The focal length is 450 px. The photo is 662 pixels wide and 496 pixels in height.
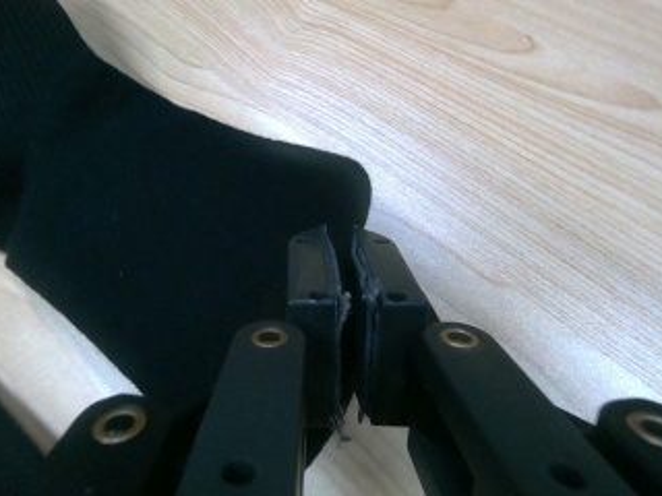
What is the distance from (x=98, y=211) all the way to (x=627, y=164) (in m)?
0.196

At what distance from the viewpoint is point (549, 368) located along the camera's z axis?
145 mm

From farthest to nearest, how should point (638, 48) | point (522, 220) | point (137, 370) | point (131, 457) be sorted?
point (638, 48)
point (522, 220)
point (137, 370)
point (131, 457)

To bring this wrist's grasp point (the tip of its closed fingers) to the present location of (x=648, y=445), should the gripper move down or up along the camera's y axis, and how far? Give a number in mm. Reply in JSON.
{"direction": "down", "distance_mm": 17}

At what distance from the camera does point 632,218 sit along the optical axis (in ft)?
0.530

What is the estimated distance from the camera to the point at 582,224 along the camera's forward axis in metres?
0.162

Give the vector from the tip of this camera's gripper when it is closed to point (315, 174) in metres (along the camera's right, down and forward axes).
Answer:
(-0.005, -0.034, 0.054)

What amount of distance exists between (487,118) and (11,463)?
20.0 cm

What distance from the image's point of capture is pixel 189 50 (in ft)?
0.674

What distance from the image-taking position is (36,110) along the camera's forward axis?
0.170m

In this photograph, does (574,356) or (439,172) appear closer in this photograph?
(574,356)

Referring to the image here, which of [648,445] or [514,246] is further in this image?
[514,246]

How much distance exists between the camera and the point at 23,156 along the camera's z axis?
169 millimetres

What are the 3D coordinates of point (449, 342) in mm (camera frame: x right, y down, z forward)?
(19, 15, 73)

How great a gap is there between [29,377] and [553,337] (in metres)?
0.179

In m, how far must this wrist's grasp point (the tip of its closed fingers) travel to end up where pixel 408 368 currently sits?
0.040

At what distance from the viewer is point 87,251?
6.33 inches

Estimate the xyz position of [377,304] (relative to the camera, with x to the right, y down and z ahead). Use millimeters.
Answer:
(8, 10, 78)

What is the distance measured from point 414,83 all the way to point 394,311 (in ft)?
0.459

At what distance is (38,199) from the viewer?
6.57 inches

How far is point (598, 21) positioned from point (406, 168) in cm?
10.6

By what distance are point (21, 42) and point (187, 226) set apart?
105 millimetres

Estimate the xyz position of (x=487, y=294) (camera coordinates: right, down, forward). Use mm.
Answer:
(52, 16, 155)

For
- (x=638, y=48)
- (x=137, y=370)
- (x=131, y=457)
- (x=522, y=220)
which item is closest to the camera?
(x=131, y=457)

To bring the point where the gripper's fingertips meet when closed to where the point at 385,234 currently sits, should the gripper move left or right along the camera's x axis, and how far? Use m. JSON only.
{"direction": "right", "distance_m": 0.020}

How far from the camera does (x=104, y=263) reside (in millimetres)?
159

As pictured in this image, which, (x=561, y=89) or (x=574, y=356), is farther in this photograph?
(x=561, y=89)
